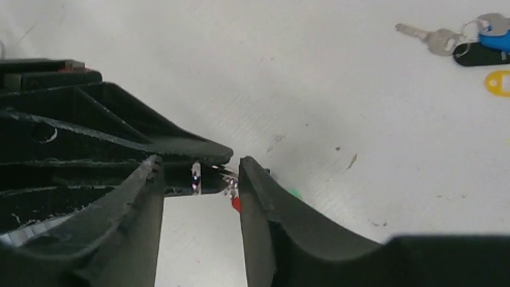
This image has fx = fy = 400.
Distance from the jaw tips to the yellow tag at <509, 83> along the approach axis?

Around 5.8 inches

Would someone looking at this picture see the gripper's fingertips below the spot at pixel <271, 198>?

No

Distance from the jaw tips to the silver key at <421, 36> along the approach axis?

Around 8.0 inches

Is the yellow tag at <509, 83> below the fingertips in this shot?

No

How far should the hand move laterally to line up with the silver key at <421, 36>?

Right 7.7 inches

